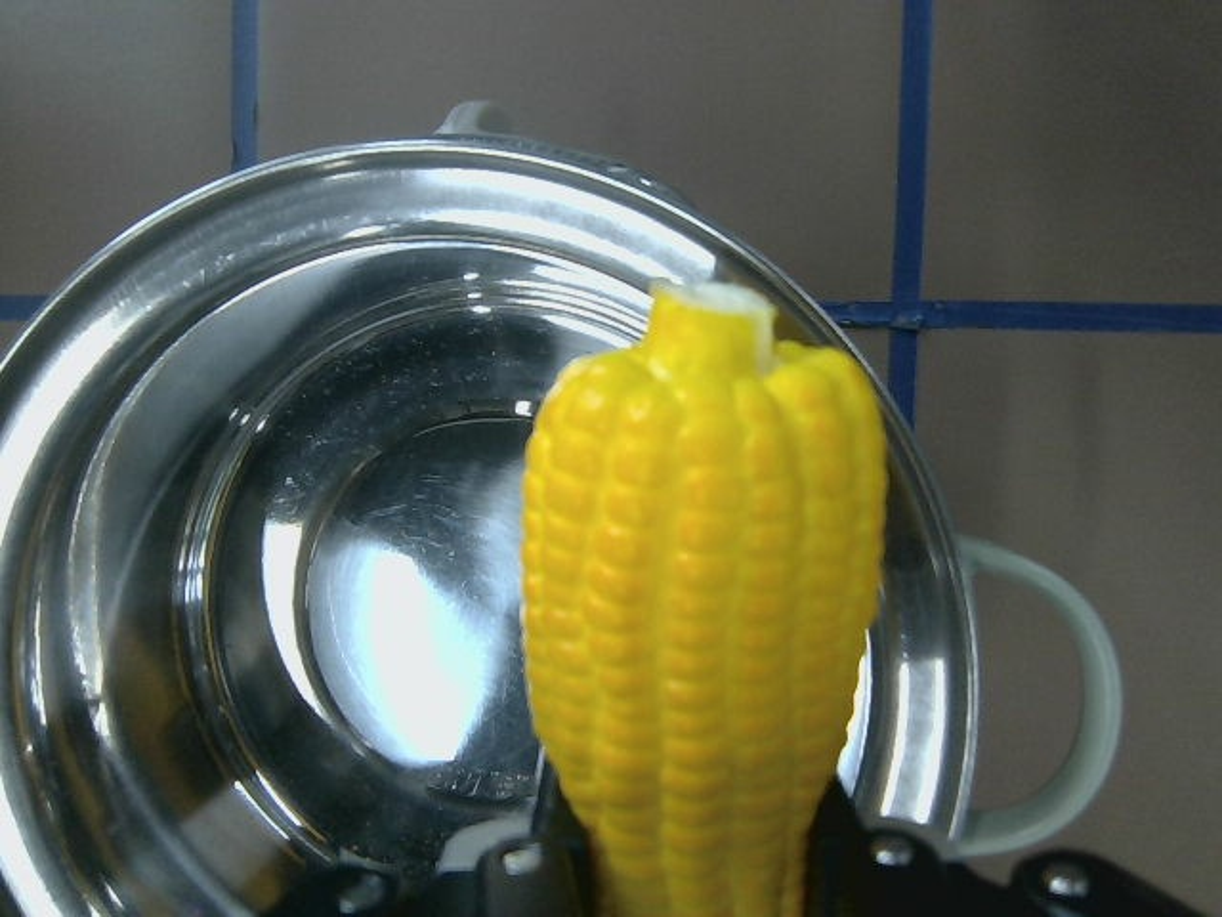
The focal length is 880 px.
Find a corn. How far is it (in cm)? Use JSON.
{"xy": [707, 486], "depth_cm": 10.0}
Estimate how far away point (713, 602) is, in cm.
10.3
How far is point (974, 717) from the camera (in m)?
0.183
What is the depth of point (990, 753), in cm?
31.7
